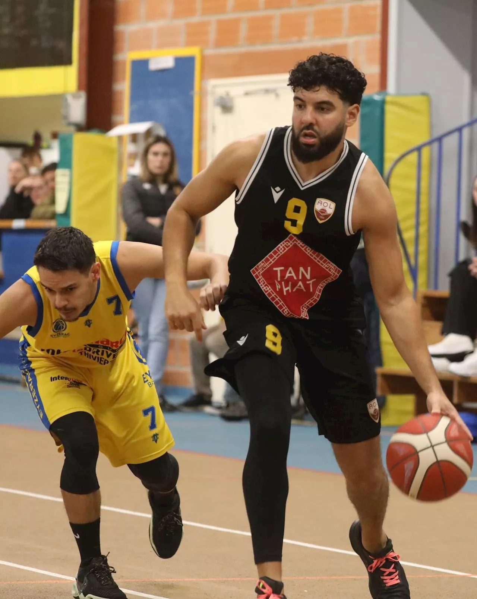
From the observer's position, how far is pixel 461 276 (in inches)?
535

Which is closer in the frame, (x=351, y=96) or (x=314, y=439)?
(x=351, y=96)

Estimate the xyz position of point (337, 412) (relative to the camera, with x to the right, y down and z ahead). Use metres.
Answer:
(0.32, 0.37, 6.04)

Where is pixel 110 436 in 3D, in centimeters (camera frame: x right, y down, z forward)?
(-50, 53, 720)

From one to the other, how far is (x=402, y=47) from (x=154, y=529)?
858 cm

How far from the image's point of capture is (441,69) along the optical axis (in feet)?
50.8

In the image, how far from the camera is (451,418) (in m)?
5.82

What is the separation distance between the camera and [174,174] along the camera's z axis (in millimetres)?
15238

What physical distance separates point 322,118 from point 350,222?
0.34 m

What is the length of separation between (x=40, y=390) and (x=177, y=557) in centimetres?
137

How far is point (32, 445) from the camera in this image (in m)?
13.1

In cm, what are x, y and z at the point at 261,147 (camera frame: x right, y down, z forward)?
(7, -50, 606)

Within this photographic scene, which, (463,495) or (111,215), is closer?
(463,495)

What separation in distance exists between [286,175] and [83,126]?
43.9ft

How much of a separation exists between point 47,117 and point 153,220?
804 centimetres

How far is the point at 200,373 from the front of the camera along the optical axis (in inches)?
629

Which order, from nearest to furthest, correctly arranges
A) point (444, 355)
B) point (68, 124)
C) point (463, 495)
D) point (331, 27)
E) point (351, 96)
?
point (351, 96), point (463, 495), point (444, 355), point (331, 27), point (68, 124)

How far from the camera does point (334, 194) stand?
19.5 ft

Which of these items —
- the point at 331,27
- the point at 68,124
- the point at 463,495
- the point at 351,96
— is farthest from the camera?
the point at 68,124

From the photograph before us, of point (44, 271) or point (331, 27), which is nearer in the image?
point (44, 271)

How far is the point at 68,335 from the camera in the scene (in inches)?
270

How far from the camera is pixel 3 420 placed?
49.5 feet

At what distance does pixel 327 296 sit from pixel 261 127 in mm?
10270
